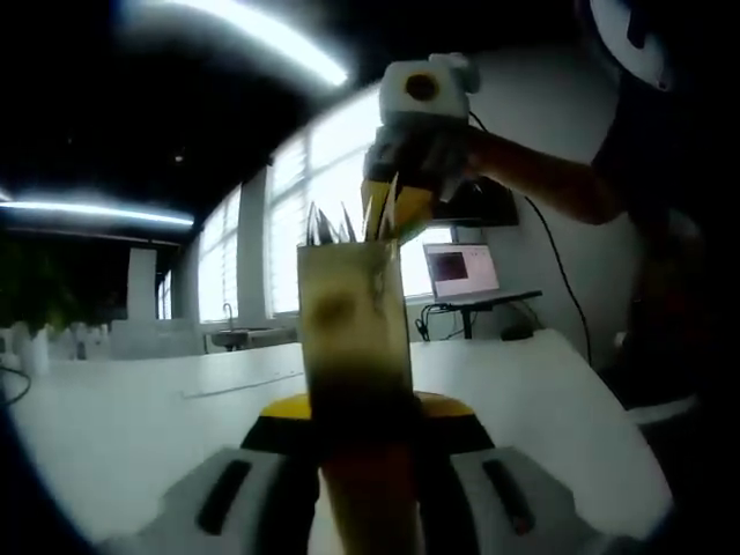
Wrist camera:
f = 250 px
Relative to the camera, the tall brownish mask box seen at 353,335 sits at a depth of 8.2cm.
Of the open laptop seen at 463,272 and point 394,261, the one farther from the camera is the open laptop seen at 463,272.
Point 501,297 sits 71.5cm from the camera.
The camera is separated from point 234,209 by 319.1cm.
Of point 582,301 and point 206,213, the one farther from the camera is point 206,213.
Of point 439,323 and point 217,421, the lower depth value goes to point 217,421.
